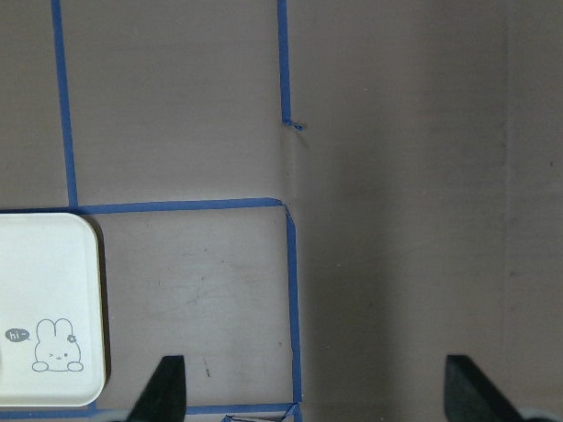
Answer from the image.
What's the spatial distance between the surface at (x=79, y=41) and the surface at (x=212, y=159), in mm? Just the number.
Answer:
189
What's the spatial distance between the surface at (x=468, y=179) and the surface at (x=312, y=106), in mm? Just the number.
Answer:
188
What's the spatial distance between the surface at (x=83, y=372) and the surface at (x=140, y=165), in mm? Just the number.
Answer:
249
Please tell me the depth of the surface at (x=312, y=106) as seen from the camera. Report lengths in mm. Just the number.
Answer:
460
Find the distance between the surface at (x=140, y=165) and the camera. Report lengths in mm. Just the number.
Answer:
471
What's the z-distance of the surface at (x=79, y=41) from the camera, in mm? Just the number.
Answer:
459
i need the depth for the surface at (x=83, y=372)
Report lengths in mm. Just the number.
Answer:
493
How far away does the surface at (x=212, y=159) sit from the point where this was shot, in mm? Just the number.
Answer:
468
